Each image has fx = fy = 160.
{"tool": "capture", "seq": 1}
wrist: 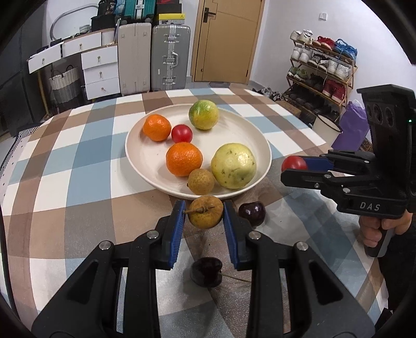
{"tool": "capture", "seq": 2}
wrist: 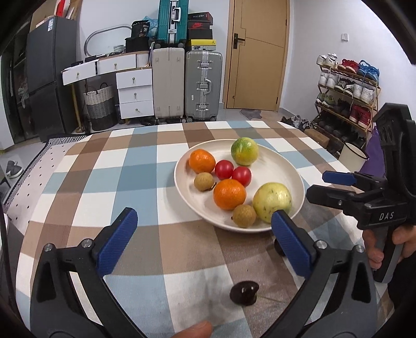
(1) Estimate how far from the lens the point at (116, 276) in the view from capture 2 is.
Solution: 13.9 centimetres from the camera.
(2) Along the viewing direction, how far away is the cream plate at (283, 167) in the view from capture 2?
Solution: That's 30.3 centimetres.
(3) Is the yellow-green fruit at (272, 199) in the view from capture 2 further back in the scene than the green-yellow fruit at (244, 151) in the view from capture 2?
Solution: No
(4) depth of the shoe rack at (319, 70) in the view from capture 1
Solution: About 112.2 centimetres.
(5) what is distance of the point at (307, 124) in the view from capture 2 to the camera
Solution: Its depth is about 176.3 centimetres.
